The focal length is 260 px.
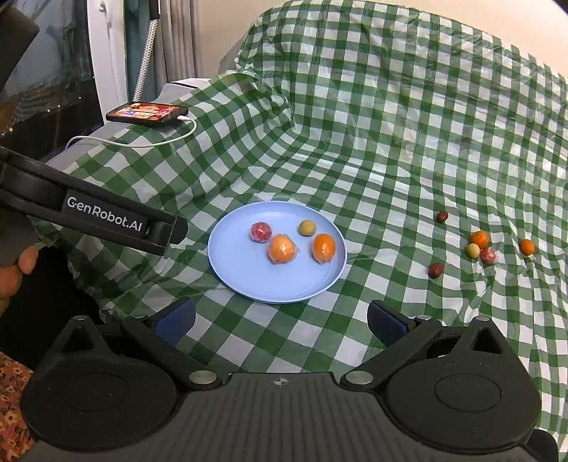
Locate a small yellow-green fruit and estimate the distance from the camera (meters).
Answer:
(306,227), 0.420 meters

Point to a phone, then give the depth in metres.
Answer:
[147, 113], 0.390 metres

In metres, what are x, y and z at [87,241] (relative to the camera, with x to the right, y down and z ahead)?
(-0.239, 0.005, 0.261)

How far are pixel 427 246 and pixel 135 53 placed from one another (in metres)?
1.082

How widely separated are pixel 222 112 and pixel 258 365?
466mm

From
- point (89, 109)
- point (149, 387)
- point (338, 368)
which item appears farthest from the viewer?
point (89, 109)

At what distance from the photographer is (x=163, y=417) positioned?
0.040 meters

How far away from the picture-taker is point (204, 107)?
46.5 centimetres

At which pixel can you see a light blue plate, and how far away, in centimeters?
(249, 281), 35.6 centimeters

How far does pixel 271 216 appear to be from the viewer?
45.0 centimetres

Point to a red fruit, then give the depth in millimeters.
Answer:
[261,232], 397 millimeters

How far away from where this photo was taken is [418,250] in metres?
0.409

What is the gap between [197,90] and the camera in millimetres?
484

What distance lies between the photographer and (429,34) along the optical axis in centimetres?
44.1

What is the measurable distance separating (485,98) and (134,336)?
0.779 metres

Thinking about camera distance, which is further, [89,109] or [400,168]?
[89,109]

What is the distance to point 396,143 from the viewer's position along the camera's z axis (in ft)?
1.949

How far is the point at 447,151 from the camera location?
21.68 inches

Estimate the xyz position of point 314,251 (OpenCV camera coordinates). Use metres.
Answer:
(0.047, 0.020, 0.385)

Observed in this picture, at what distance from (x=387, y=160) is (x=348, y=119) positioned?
0.478 ft

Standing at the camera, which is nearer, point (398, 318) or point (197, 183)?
point (398, 318)
